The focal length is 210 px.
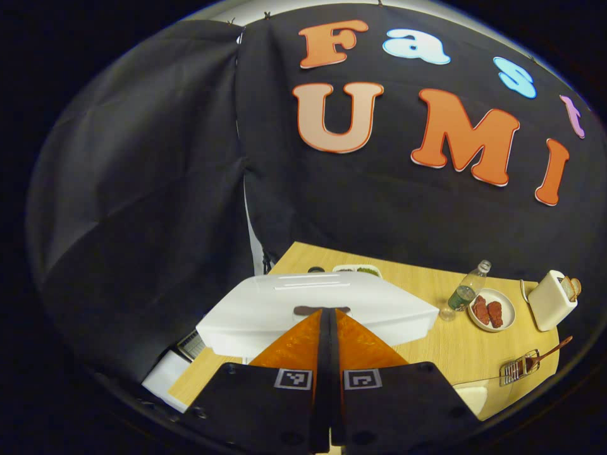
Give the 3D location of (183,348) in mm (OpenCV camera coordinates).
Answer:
(-708, 753, 785)

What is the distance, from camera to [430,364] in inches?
2.12

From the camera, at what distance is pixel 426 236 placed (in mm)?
627

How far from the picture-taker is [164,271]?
0.602 metres

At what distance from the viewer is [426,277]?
588 millimetres

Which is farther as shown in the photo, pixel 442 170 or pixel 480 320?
pixel 442 170

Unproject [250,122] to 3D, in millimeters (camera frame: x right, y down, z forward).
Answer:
(-245, -519, 755)

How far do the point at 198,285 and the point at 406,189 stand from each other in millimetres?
939

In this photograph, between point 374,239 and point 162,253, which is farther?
point 374,239

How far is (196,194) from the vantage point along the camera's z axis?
2.298ft

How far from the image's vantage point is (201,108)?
572 millimetres

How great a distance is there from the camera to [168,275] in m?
0.619

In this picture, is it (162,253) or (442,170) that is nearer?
(442,170)

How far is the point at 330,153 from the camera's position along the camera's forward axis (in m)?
0.669

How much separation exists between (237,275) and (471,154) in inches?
47.21

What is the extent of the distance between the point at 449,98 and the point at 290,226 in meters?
0.889

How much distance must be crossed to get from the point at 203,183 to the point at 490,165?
103.0cm
